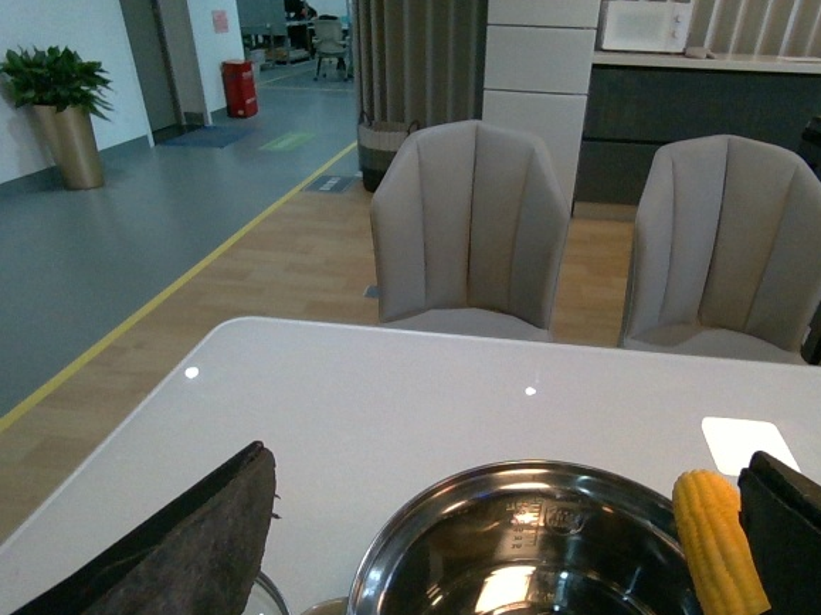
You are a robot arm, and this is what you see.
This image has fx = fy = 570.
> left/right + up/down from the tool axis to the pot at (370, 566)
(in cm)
left: 5.7 / down: 21.1
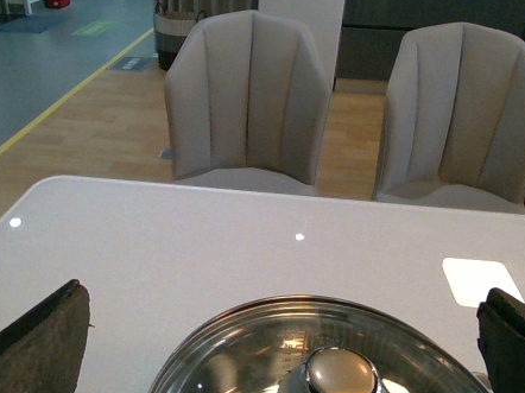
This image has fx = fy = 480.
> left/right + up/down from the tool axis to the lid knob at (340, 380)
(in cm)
right: 4.9 / down: 14.9
